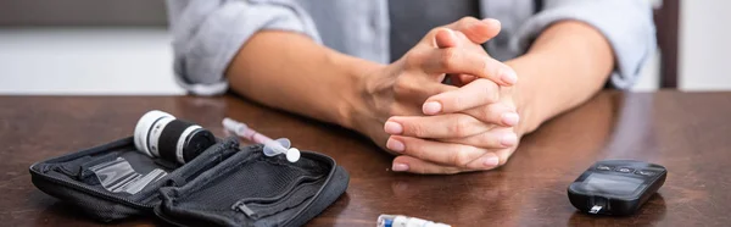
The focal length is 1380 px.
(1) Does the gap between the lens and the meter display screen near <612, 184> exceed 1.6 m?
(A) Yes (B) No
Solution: B
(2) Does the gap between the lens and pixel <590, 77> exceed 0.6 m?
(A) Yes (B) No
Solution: A
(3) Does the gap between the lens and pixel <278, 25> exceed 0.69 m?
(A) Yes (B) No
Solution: A
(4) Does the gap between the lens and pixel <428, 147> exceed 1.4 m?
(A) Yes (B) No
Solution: B
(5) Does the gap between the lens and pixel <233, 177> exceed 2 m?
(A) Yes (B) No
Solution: B
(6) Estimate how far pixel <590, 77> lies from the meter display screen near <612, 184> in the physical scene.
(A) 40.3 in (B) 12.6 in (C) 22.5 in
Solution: B
